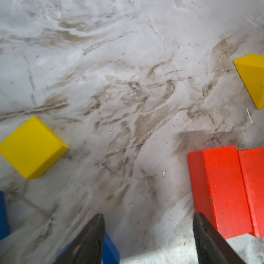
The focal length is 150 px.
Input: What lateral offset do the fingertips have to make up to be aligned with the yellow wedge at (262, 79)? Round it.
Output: right by 4 inches
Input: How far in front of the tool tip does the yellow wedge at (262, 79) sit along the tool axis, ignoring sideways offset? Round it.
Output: 4 inches
